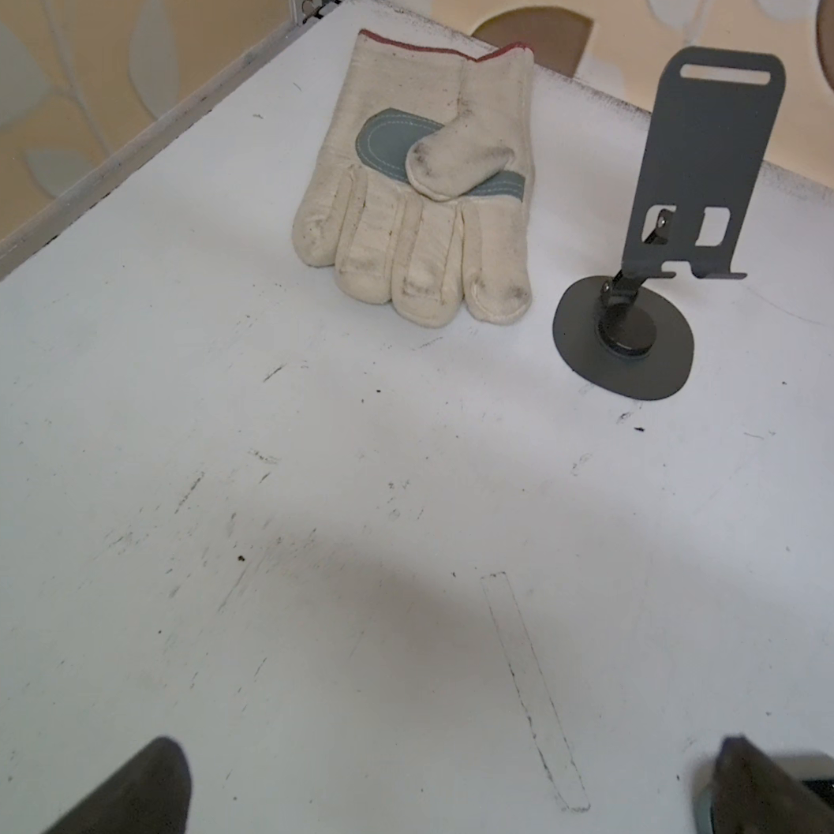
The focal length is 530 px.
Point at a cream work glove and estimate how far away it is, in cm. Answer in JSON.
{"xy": [400, 244], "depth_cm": 28.9}
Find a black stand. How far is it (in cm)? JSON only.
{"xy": [621, 329], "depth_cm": 29.9}
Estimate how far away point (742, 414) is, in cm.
29.1
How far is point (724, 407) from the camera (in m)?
0.291
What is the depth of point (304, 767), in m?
0.192
